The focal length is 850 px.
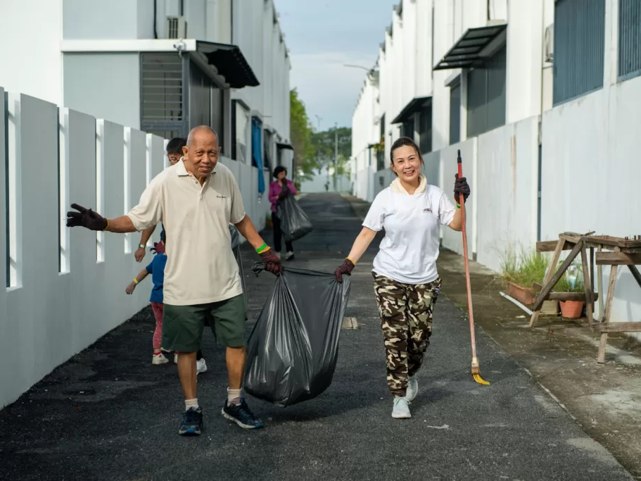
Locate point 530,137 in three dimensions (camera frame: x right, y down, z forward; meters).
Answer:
(3.06, -1.50, 12.45)

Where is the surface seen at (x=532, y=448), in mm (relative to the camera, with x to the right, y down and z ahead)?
(1229, 1205, 4950)

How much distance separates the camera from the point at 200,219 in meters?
5.20

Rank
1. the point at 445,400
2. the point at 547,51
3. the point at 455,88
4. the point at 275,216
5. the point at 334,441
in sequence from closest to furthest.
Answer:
the point at 334,441 < the point at 445,400 < the point at 547,51 < the point at 275,216 < the point at 455,88

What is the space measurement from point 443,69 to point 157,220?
14997 mm

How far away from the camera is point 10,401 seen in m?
5.88

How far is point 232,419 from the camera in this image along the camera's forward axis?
5494 mm

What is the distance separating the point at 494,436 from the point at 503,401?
2.85ft

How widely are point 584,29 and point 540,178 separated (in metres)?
2.38

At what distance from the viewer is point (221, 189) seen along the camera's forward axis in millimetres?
5341

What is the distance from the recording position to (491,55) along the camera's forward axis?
55.7 ft

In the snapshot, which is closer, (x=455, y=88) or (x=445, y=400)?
(x=445, y=400)

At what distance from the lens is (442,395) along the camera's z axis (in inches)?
246

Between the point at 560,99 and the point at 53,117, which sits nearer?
the point at 53,117

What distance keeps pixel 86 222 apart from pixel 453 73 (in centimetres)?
1737

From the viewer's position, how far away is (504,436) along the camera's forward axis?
518cm

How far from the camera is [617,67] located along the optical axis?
29.9ft

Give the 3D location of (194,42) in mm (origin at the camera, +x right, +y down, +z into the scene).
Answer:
(-2238, -3513, 15132)

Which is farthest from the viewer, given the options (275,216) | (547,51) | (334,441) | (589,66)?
(275,216)

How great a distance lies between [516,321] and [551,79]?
17.0 feet

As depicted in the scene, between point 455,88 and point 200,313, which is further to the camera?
point 455,88

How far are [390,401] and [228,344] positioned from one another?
1.38 meters

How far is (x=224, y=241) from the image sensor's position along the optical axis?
528 cm
